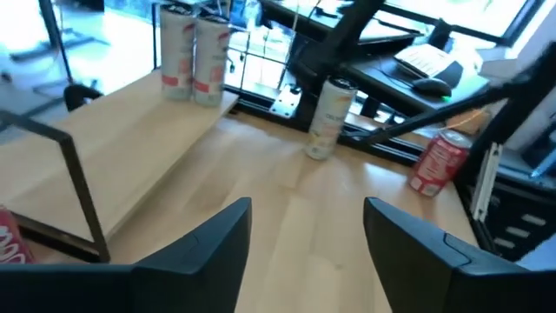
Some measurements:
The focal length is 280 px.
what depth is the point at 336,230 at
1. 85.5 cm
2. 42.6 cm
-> 2.
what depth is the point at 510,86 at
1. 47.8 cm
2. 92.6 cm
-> 1.
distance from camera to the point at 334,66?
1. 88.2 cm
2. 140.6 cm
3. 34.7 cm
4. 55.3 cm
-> 4.
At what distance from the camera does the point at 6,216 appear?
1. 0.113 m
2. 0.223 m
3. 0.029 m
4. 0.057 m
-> 2.
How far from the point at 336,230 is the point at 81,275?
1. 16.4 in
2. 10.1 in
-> 1.
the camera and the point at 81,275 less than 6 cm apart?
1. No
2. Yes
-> 2.
